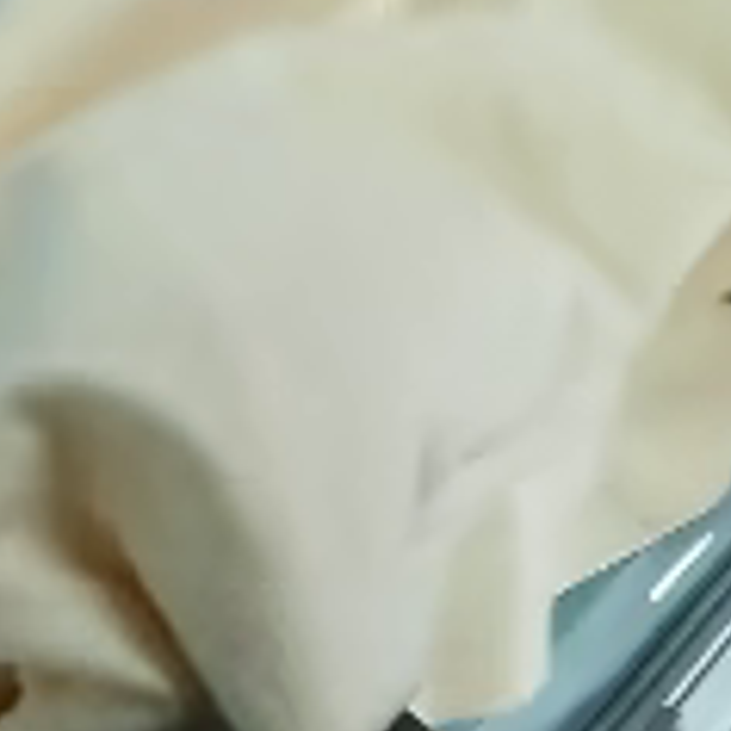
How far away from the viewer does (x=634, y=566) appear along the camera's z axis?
1.479 feet

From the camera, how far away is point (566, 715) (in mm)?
446

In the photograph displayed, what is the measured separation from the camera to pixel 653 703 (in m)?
0.47

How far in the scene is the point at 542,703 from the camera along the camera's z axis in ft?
1.41

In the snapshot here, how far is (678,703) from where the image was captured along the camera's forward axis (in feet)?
1.56
